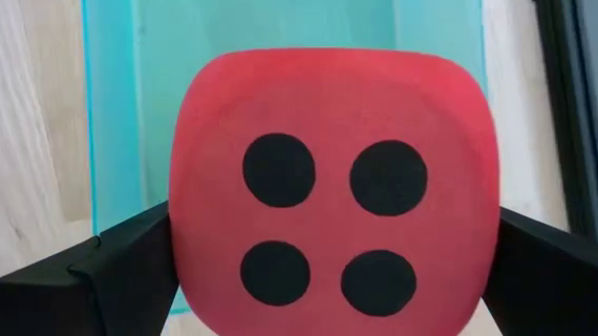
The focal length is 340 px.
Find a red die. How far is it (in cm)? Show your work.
Pixel: (334, 173)
Edges: (170, 192), (497, 192)
Size in the image = 497 - 170 = 327 px
Physical size ≈ 7.2 cm
Depth = focal length × physical size / size in the image = 340 × 7.2 / 327 = 7.5 cm
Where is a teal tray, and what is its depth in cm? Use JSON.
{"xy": [177, 11], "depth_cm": 20.1}
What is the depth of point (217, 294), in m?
0.080
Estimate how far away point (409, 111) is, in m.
0.069
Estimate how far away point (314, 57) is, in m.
0.070
